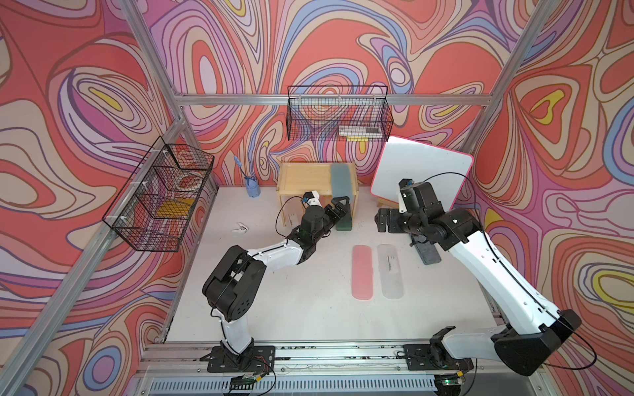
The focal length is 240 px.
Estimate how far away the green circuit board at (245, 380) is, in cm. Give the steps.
Opposite edges: (230, 380), (260, 380)
Real size ≈ 9.2 cm
Apparent size = 260 − 230 = 30 px
Depth = focal length × real size / apparent size = 240 × 9.2 / 30 = 73.6 cm
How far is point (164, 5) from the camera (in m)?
0.71
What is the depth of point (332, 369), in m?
0.74
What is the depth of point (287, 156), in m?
1.14
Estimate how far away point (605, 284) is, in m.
0.57
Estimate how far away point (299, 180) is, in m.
0.96
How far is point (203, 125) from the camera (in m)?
1.01
